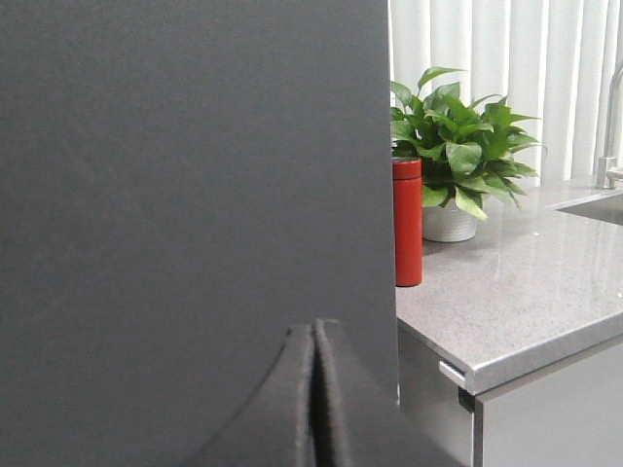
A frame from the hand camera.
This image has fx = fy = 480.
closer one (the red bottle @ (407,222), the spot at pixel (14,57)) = The spot at pixel (14,57).
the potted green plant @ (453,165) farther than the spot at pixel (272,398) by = 0.792 m.
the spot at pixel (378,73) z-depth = 0.450 m.
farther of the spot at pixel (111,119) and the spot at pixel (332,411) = The spot at pixel (111,119).
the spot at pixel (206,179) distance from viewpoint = 0.408 m.
